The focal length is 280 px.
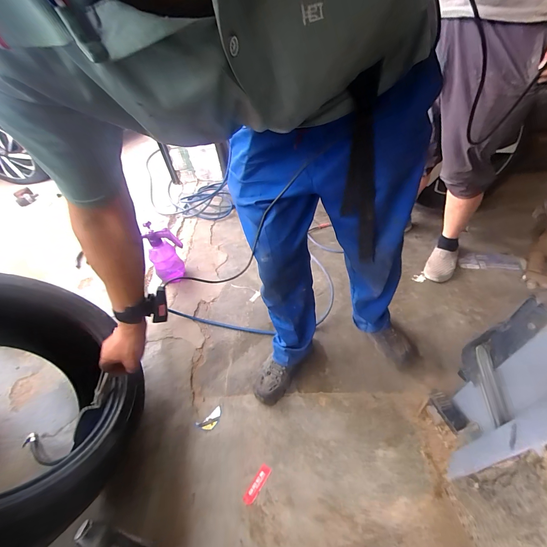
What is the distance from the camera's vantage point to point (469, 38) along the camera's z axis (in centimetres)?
68.1

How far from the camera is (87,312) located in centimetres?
86.5

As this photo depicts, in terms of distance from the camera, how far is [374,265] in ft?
2.16

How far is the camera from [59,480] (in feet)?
1.66

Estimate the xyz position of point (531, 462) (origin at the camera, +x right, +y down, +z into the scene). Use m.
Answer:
(0.392, 0.287, 0.418)

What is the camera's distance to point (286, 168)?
53.2 centimetres

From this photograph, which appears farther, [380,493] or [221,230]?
[221,230]

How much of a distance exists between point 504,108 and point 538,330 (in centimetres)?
59.6

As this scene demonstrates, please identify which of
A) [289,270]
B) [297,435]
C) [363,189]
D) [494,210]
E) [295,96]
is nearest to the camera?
[295,96]

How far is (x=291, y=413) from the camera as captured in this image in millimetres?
842

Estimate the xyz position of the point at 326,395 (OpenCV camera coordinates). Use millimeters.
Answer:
(166, 383, 863)

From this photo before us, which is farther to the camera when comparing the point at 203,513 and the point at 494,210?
the point at 494,210

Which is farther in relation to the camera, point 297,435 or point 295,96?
point 297,435

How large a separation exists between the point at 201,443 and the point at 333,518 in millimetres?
386

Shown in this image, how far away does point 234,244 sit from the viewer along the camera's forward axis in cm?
144.1

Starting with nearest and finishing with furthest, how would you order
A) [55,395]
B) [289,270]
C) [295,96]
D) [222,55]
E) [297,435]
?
[222,55]
[295,96]
[289,270]
[297,435]
[55,395]

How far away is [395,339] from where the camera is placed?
923 mm

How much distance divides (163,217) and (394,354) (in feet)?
4.50

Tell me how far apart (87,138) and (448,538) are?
39.95 inches

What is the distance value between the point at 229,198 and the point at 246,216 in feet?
3.67

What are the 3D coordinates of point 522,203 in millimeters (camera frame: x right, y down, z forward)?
(1288, -363, 1422)

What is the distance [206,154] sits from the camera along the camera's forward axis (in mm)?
1717

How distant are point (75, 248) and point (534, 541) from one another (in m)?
2.81
